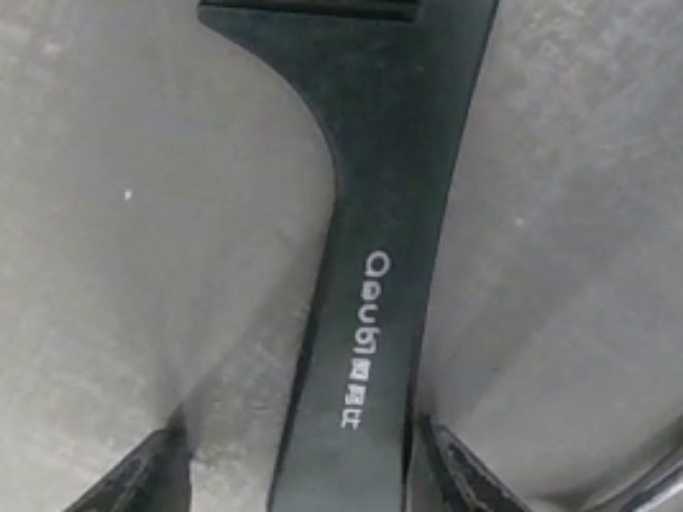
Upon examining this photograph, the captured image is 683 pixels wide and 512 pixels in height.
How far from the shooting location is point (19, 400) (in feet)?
0.469

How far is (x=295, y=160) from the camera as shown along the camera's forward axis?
0.124 m

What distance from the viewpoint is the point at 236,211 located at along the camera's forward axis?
127 millimetres

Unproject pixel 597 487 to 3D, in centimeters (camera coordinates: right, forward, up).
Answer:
(4.0, 15.5, -3.6)

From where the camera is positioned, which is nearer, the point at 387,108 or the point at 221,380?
the point at 387,108

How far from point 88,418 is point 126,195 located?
0.126 ft

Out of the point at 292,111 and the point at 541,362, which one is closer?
the point at 292,111

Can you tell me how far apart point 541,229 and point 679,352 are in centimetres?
3.0

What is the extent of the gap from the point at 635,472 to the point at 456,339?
0.039 meters

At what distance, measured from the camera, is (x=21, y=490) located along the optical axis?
15.3 centimetres

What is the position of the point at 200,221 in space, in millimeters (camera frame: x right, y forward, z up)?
(-18, 128, 4)

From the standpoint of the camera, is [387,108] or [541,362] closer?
[387,108]

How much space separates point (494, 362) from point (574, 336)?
0.012 metres

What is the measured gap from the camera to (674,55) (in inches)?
4.65

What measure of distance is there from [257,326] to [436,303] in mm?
25

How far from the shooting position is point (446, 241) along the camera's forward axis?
0.429 ft

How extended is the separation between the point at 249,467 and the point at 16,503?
0.037 meters

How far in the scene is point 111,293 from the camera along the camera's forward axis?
133mm

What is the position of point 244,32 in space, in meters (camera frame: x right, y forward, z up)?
(-0.011, 0.114, 0.025)

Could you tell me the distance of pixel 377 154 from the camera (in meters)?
0.123

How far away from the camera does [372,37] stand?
4.51 inches
